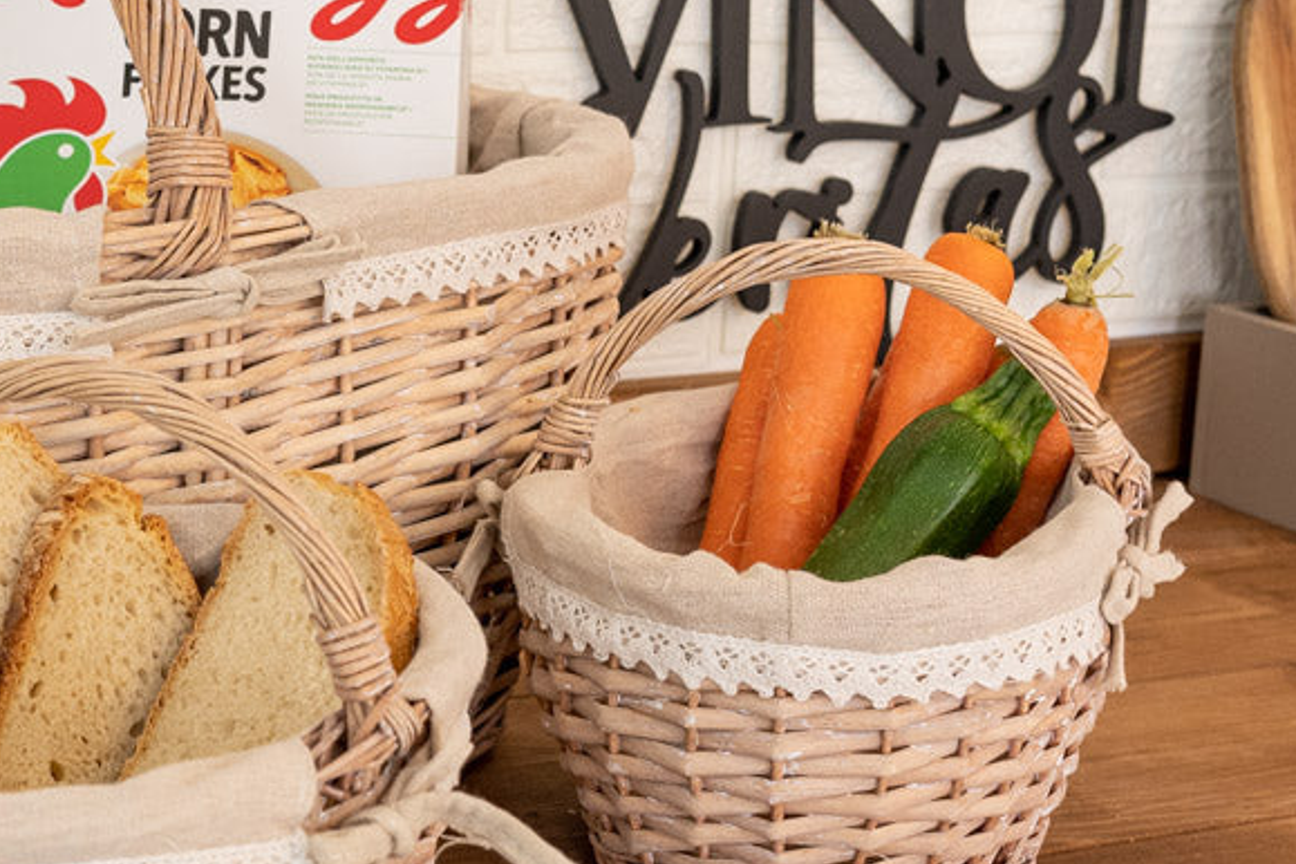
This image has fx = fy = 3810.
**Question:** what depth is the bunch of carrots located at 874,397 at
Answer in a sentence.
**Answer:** The depth of the bunch of carrots located at 874,397 is 1.416 m.

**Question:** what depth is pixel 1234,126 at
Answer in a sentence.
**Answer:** The depth of pixel 1234,126 is 1.833 m.

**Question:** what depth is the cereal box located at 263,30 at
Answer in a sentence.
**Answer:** The depth of the cereal box located at 263,30 is 1.443 m.

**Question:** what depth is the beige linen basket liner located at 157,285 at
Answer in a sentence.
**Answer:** The depth of the beige linen basket liner located at 157,285 is 1.305 m.

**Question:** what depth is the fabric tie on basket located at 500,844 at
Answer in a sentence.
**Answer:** The depth of the fabric tie on basket located at 500,844 is 1.204 m.

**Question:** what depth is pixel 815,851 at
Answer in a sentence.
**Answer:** The depth of pixel 815,851 is 1.292 m.

